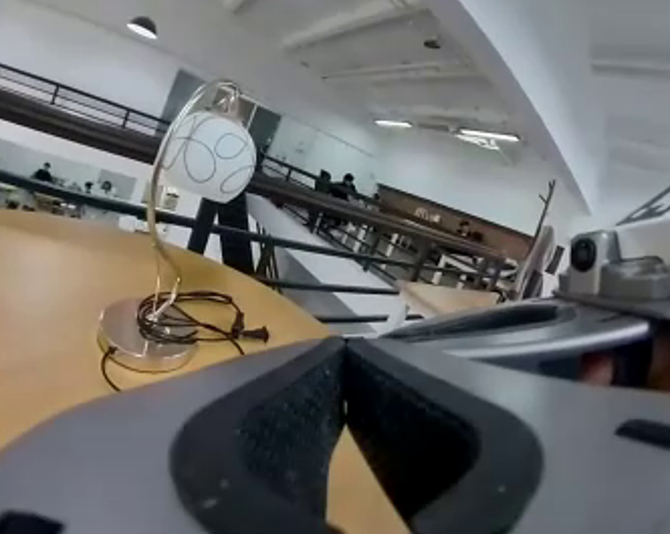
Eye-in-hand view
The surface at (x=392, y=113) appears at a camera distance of 6.1 m.
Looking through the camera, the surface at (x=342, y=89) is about 5.9 m away.
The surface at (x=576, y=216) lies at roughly 4.5 m from the camera.
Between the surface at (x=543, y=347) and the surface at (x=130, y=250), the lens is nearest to the surface at (x=543, y=347).
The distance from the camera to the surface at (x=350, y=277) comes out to 4.3 m.
